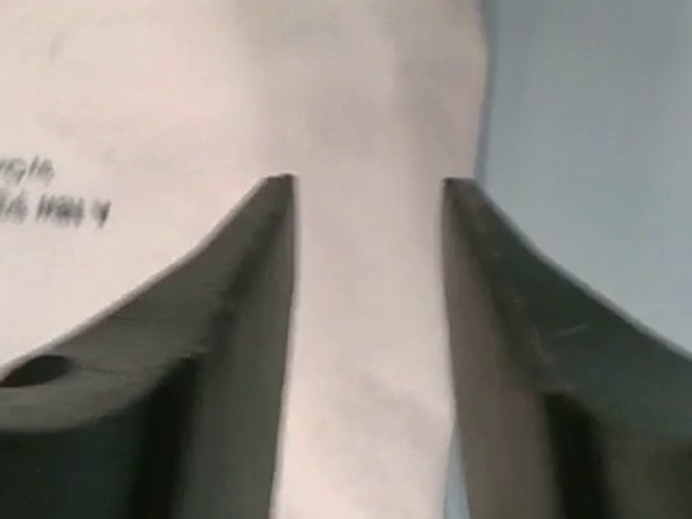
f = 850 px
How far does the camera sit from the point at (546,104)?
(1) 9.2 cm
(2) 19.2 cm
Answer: (2)
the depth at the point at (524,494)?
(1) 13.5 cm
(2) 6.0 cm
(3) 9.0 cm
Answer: (3)
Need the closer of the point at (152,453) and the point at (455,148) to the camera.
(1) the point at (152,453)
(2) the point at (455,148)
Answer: (1)
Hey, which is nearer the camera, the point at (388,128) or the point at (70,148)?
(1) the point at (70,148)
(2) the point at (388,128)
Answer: (2)
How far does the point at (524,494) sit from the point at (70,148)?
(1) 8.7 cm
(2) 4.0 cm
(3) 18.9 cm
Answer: (3)
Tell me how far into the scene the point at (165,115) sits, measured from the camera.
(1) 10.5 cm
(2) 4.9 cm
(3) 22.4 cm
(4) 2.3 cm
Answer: (3)
